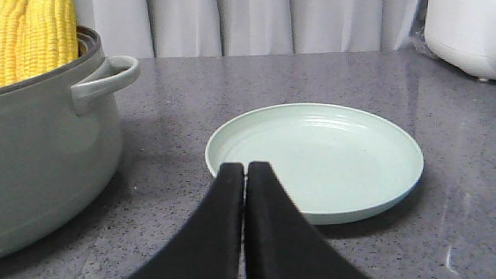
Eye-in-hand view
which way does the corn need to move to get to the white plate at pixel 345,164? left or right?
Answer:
right
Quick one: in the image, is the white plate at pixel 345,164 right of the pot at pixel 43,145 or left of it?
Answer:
right
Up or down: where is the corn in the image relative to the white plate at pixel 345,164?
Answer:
up
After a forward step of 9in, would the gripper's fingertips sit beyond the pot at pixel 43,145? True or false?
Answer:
True.
